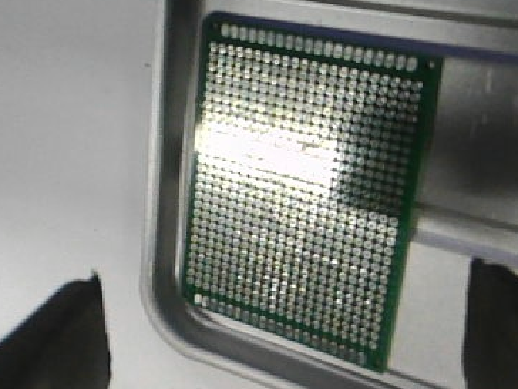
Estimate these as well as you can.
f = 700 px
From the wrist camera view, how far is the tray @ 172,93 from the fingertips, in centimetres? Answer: My estimate: 8.4 centimetres.
